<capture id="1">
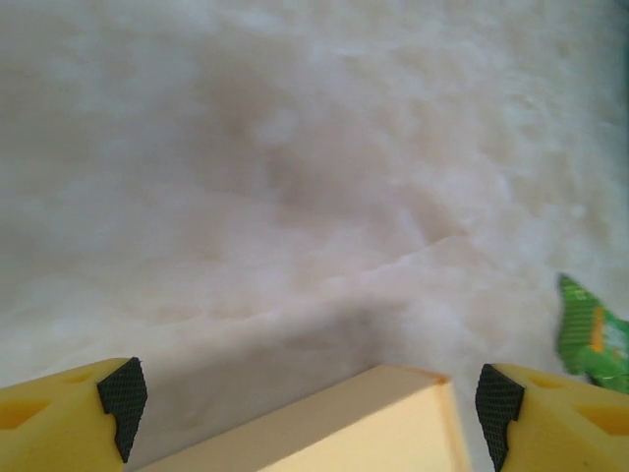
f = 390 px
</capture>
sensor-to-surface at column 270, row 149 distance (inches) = 7
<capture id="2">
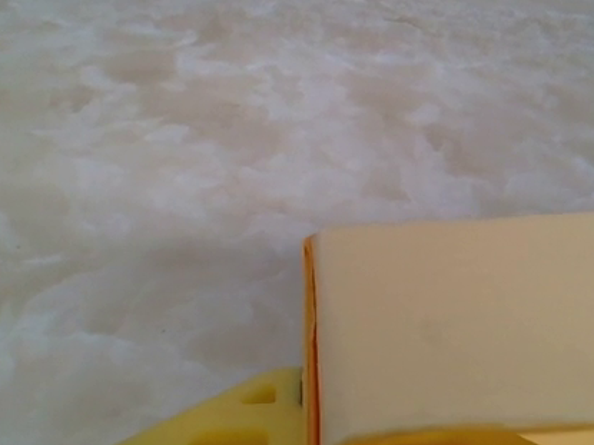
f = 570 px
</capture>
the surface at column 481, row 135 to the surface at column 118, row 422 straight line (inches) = 9
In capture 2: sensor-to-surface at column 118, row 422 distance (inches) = 7
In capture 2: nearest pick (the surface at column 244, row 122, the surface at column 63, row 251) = surface at column 63, row 251
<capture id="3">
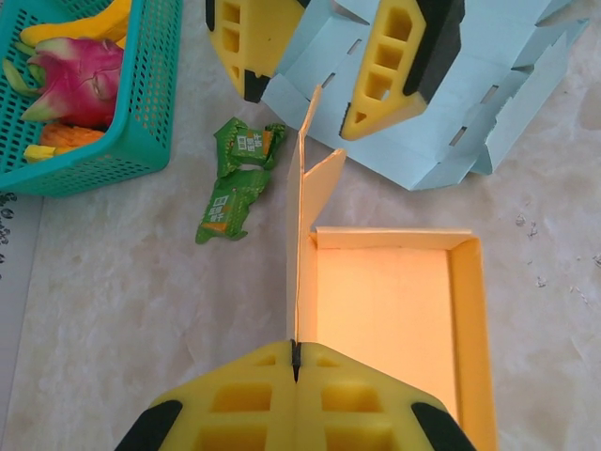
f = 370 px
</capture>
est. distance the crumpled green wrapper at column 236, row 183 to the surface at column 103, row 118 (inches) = 8
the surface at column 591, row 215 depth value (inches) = 10
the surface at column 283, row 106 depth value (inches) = 14
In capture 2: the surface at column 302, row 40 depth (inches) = 13
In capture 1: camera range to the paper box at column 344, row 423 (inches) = 5
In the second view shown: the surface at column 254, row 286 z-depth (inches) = 8
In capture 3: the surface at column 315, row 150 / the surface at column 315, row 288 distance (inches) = 6
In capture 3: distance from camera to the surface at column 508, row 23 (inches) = 12
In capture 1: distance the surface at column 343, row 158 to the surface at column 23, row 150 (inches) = 5
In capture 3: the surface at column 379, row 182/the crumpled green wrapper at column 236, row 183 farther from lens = crumpled green wrapper at column 236, row 183
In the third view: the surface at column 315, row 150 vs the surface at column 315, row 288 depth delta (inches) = 4
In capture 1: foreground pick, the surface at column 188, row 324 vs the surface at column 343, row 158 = surface at column 188, row 324
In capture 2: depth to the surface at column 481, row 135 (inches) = 11
